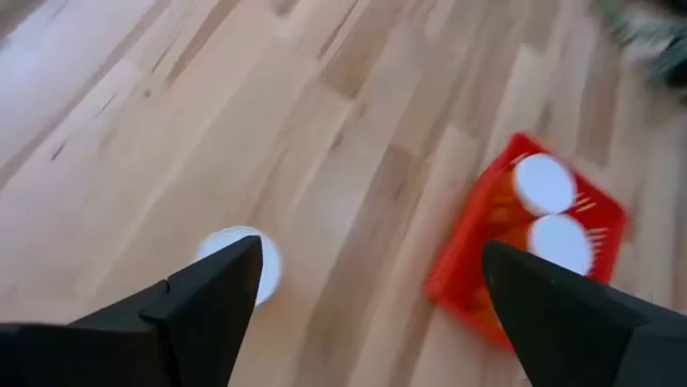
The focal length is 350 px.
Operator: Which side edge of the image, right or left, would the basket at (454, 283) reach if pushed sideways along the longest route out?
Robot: left
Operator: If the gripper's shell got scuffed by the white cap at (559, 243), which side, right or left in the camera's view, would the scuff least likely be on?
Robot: left
